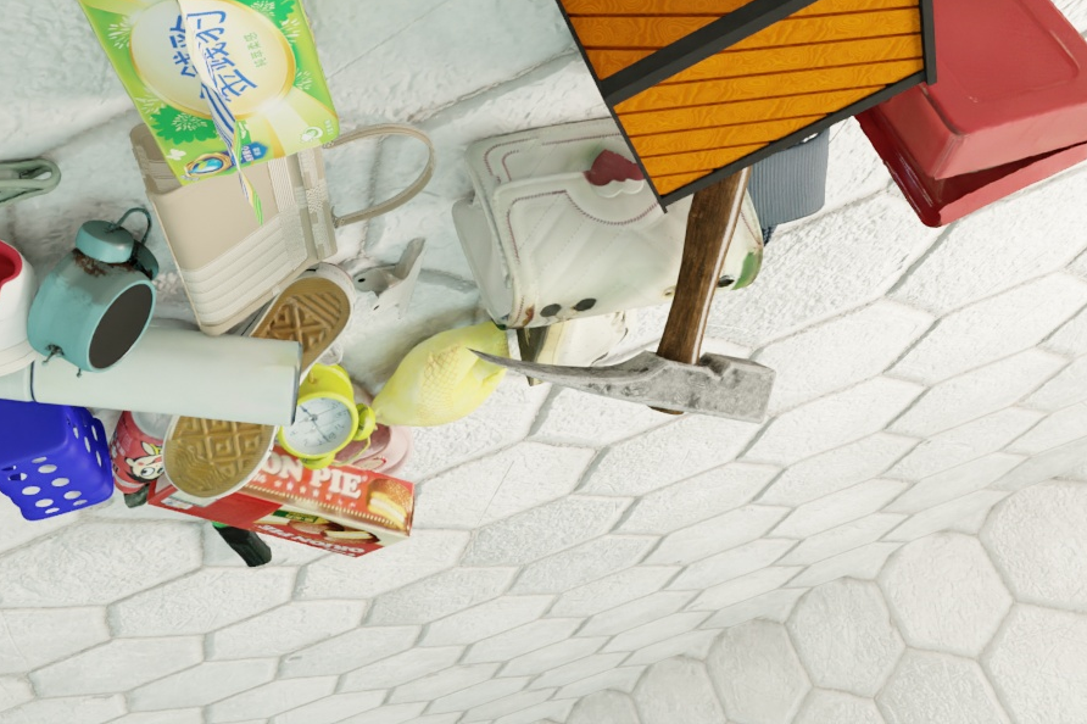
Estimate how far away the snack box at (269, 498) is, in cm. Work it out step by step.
Opposite edges: (159, 477), (410, 533)
Physical size across the view ≈ 25.1 cm
Apparent size = √((410 - 159)² + (533 - 477)²) = 257 px
Focal length ≈ 1120 px
Depth = focal length × physical size / apparent size = 1120 × 25.1 / 257 = 109.4 cm
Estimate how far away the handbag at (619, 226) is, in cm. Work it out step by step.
Opposite edges: (464, 254), (748, 203)
Physical size across the view ≈ 21.3 cm
Apparent size = √((748 - 464)² + (254 - 203)²) = 289 px
Depth = focal length × physical size / apparent size = 1120 × 21.3 / 289 = 82.5 cm
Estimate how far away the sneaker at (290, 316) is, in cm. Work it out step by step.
Opposite edges: (347, 275), (174, 487)
Physical size across the view ≈ 22.8 cm
Apparent size = √((347 - 174)² + (487 - 275)²) = 274 px
Depth = focal length × physical size / apparent size = 1120 × 22.8 / 274 = 93.2 cm
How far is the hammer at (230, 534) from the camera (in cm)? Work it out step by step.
Opposite edges: (131, 492), (270, 560)
Physical size across the view ≈ 17.5 cm
Apparent size = √((270 - 131)² + (560 - 492)²) = 155 px
Depth = focal length × physical size / apparent size = 1120 × 17.5 / 155 = 126.5 cm
